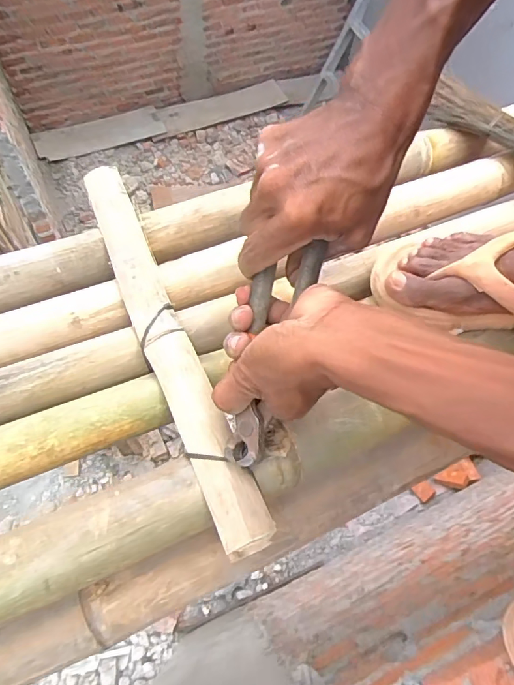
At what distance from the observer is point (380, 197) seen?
29.7 cm

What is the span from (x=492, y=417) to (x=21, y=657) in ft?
1.374

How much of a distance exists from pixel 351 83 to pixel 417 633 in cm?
55.7

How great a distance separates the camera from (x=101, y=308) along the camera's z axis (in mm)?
445

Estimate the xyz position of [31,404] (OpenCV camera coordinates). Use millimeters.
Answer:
(-194, 54, 397)

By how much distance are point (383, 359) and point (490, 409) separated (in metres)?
0.061

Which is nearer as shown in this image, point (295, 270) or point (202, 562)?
point (295, 270)

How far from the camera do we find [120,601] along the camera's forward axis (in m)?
0.407

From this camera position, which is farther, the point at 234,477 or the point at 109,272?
the point at 109,272

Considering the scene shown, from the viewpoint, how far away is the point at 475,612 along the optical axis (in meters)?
0.501

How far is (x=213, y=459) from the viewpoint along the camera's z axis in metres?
0.356

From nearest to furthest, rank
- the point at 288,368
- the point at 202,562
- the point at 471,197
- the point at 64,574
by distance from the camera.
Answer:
the point at 288,368 < the point at 64,574 < the point at 202,562 < the point at 471,197

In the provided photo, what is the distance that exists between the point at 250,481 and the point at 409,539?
3.977 ft

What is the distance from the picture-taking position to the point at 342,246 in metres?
0.321

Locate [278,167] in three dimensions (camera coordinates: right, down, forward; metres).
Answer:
(0.014, -0.109, 0.289)

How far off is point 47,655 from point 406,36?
1.744ft

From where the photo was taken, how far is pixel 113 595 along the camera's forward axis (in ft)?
1.339

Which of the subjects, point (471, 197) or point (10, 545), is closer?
point (10, 545)

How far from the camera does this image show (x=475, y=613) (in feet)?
1.632

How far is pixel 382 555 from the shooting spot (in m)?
1.339

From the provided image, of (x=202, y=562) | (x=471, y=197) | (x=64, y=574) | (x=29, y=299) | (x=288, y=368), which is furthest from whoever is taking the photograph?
(x=471, y=197)

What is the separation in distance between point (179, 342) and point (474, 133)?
0.486m

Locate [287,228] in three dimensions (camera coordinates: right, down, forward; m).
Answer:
(0.019, -0.072, 0.288)
